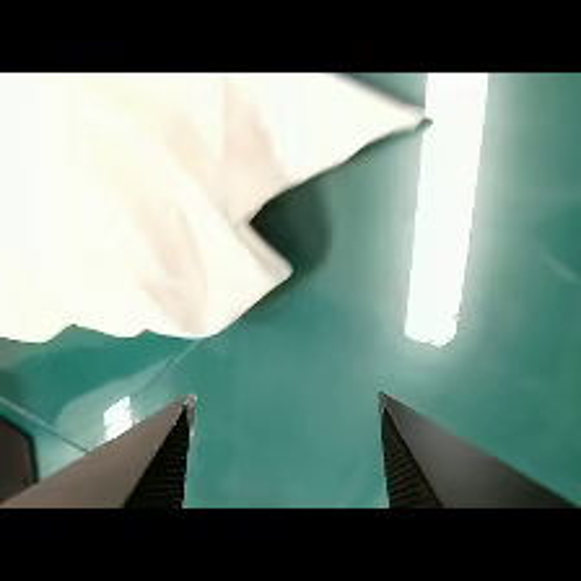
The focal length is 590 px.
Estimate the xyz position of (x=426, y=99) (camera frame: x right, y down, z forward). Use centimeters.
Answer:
(7.5, -9.6, 25.6)

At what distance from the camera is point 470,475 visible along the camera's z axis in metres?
0.115

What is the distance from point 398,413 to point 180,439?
56 millimetres

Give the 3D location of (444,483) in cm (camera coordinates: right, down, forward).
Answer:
(3.8, 3.2, 11.7)

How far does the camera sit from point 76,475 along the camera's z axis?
115 millimetres

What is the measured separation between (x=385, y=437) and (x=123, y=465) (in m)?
0.074

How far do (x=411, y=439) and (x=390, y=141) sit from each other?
17.8cm

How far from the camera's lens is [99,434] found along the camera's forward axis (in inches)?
18.41

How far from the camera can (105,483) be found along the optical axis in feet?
0.367

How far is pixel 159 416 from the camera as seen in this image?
0.489ft

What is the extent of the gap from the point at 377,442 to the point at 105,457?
221mm

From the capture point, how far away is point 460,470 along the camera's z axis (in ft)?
0.384

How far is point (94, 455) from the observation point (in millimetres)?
126

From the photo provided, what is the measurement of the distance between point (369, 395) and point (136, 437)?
0.653 feet

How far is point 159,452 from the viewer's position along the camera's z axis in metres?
0.131

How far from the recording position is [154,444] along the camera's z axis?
0.131 meters

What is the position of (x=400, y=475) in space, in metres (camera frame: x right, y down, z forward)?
(0.037, 0.038, 0.147)
